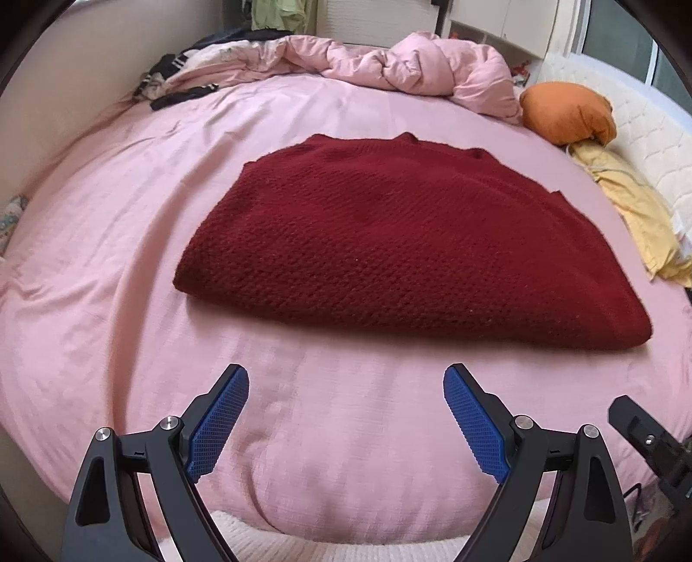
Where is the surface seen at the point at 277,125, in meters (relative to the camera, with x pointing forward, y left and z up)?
(0.397, 0.122, 0.302)

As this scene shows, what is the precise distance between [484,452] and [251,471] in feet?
0.430

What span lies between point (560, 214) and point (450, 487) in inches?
14.16

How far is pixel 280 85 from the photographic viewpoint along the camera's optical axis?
59.1 centimetres

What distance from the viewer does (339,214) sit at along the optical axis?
0.224 meters

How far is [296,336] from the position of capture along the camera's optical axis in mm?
187

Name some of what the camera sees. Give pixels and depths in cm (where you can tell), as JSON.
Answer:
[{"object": "crumpled pink duvet", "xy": [411, 65]}, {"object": "pink bed sheet", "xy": [108, 260]}, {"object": "dark red knit sweater", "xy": [402, 242], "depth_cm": 20.5}, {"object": "yellow cloth", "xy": [636, 208]}, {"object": "orange cushion", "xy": [567, 113]}]

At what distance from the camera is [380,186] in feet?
0.828

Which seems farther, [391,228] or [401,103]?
[401,103]

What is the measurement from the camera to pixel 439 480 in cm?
13.3

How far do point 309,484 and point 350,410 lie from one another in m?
0.056

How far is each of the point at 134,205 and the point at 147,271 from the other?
0.513 ft

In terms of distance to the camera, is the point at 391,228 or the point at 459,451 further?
the point at 391,228

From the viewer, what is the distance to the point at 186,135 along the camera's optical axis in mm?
379

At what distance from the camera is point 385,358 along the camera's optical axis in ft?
0.598

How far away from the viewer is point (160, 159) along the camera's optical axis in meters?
0.329

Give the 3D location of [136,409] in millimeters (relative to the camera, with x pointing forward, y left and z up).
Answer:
(135, 151, -83)

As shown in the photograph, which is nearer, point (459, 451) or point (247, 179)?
point (459, 451)
